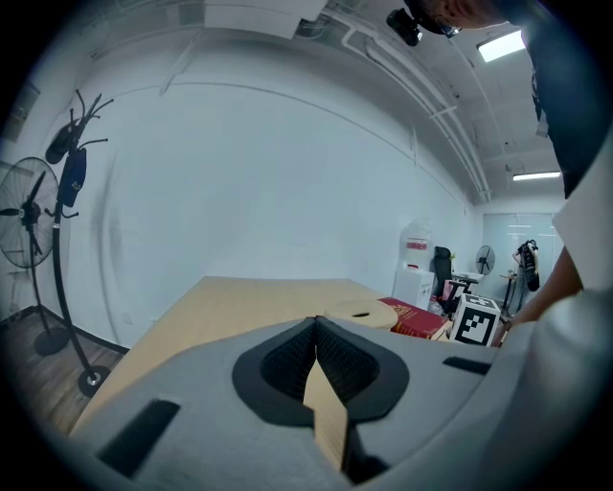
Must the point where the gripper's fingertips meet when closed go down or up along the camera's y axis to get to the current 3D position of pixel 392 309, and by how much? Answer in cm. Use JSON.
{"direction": "down", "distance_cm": 13.3}

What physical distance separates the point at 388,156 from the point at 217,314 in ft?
5.676

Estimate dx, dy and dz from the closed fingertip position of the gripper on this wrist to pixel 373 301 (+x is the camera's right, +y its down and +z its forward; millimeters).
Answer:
(189, 123, 307)

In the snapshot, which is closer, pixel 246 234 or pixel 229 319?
pixel 229 319

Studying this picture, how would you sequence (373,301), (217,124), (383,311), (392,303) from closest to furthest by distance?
(383,311), (373,301), (392,303), (217,124)

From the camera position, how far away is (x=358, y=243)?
3.611ft

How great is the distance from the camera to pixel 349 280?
1.032 m

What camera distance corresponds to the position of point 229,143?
27.83 inches

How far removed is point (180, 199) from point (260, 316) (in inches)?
30.78

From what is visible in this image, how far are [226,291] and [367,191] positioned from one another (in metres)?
1.191

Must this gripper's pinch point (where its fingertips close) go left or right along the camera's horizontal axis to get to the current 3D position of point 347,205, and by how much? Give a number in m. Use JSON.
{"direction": "right", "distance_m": 0.268}

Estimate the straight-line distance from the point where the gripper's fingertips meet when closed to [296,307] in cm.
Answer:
46.5

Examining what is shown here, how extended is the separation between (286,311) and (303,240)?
0.520 m

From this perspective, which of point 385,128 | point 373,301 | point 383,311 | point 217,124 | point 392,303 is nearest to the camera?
point 383,311

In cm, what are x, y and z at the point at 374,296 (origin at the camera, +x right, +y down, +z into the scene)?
(34.1, 27.1, 70.2)

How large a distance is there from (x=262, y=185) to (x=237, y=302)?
661 millimetres

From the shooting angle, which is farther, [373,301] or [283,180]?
[283,180]

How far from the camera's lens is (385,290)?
1.266 metres

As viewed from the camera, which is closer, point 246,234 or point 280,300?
point 280,300

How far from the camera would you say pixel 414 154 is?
4.529ft

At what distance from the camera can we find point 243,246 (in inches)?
31.44

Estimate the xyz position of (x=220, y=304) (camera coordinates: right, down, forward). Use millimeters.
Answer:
(-327, 216, 458)

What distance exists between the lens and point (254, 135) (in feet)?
2.485

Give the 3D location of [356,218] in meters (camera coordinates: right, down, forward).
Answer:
(0.360, -0.212, 1.080)

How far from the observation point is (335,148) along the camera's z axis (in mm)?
976

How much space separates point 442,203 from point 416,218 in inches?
36.40

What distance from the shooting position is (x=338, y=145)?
984 millimetres
